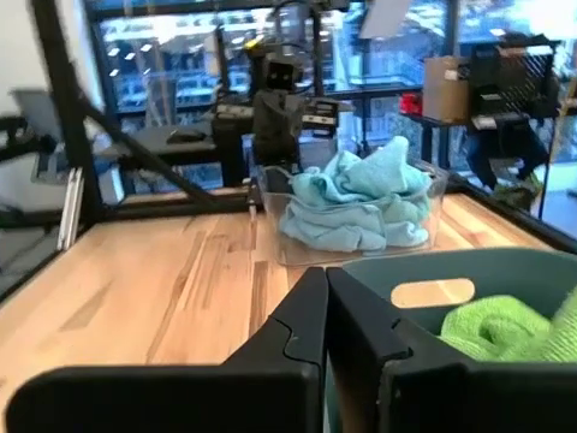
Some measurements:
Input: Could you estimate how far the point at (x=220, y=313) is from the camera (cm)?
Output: 44.2 cm
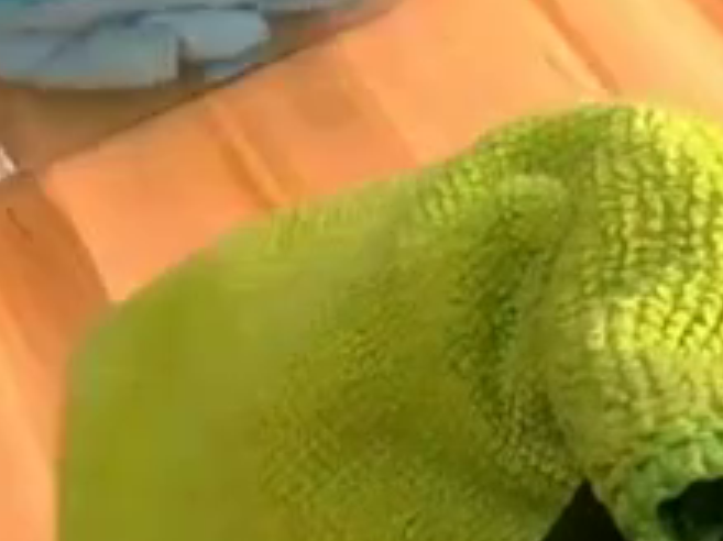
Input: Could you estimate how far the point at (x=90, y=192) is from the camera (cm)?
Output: 48.0 cm
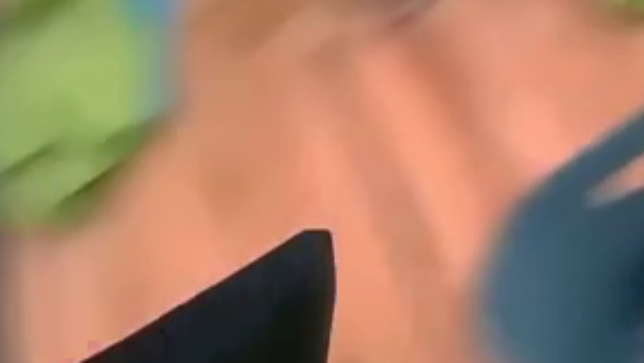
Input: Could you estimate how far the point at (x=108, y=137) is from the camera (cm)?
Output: 56.0 cm
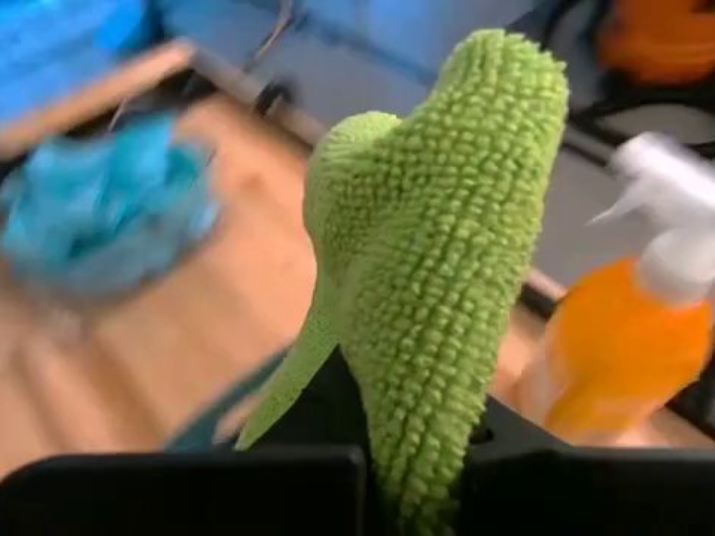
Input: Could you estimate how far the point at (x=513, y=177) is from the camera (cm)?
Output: 7.1 cm
